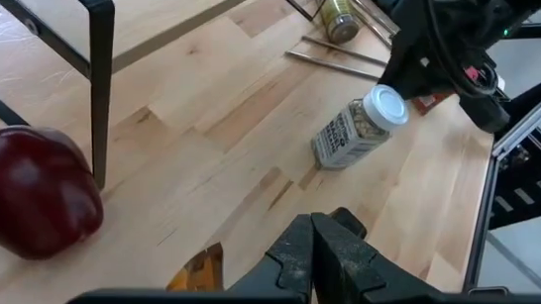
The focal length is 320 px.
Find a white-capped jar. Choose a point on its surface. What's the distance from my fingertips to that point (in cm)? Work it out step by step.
Where the fingertips would meet: at (306, 228), depth: about 11.0 cm
White-capped jar: at (375, 114), depth: about 28.7 cm
Forward = object depth - fingertip depth = 28.7 - 11.0 = 17.7 cm
Right of the fingertips: about 7.8 cm
Down from the fingertips: about -7.1 cm
Straight-line distance = sqrt(forward^2 + right^2 + down^2) = sqrt(17.7^2 + 7.8^2 + (-7.1)^2) = 20.6 cm
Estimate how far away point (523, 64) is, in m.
3.147
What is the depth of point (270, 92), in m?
0.391
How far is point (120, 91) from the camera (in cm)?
30.4
